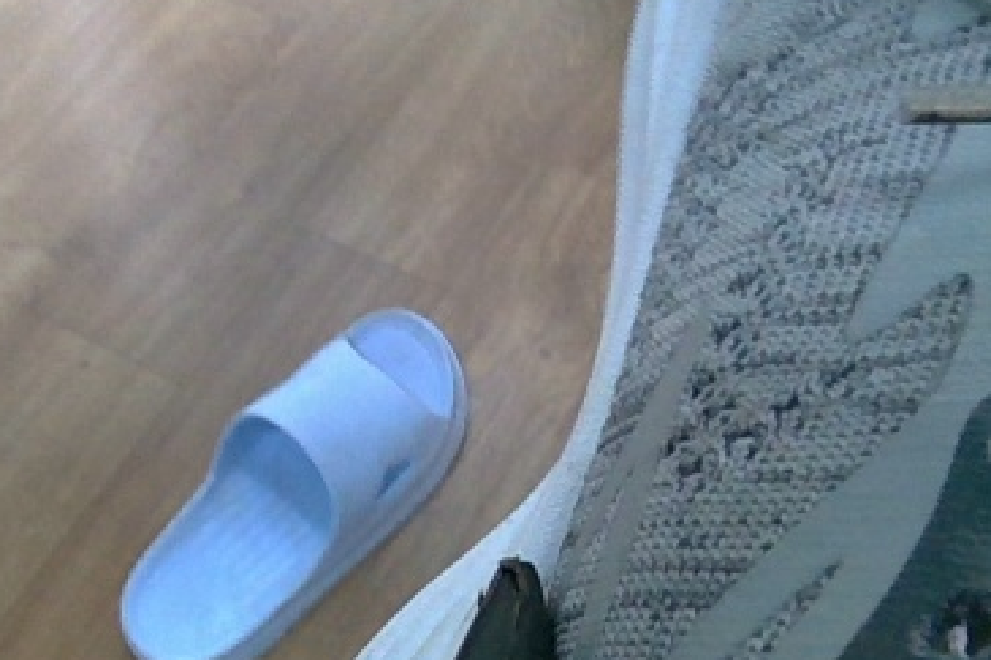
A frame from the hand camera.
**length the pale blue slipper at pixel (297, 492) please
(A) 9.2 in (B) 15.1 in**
(A) 9.2 in

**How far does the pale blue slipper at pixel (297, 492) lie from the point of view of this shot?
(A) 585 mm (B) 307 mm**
(A) 585 mm

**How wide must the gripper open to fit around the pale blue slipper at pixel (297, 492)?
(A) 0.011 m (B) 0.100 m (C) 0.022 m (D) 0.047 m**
(B) 0.100 m

